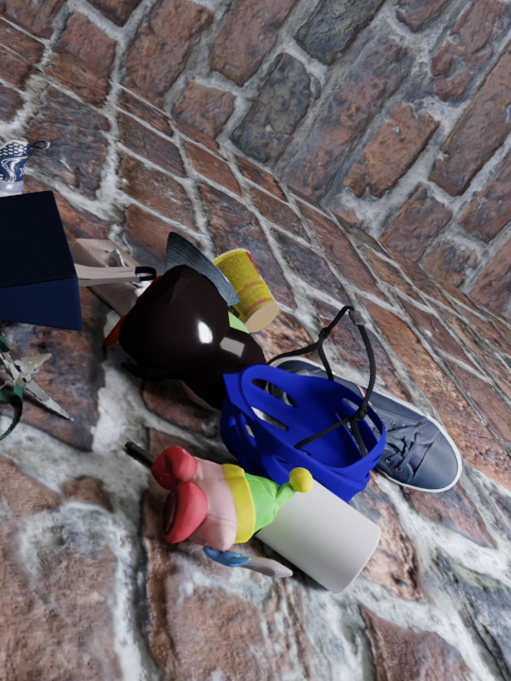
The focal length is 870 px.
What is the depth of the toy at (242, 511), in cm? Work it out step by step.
Edges: (157, 456), (309, 491)
Physical size across the view ≈ 14.0 cm
Size in the image = √((309 − 157)² + (491 − 456)²) = 156 px
Depth = focal length × physical size ÷ size in the image = 870 × 14.0 ÷ 156 = 78.1 cm
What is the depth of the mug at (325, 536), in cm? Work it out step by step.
Edges: (280, 507), (363, 568)
Physical size across the view ≈ 10.3 cm
Size in the image = √((363 − 280)² + (568 − 507)²) = 103 px
Depth = focal length × physical size ÷ size in the image = 870 × 10.3 ÷ 103 = 87.0 cm
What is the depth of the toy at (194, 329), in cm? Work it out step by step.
Edges: (122, 316), (221, 409)
Physical size across the view ≈ 15.9 cm
Size in the image = √((221 − 122)² + (409 − 316)²) = 136 px
Depth = focal length × physical size ÷ size in the image = 870 × 15.9 ÷ 136 = 101.7 cm
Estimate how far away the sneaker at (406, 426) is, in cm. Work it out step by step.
Edges: (273, 363), (455, 484)
Physical size across the view ≈ 28.8 cm
Size in the image = √((455 − 273)² + (484 − 363)²) = 219 px
Depth = focal length × physical size ÷ size in the image = 870 × 28.8 ÷ 219 = 114.4 cm
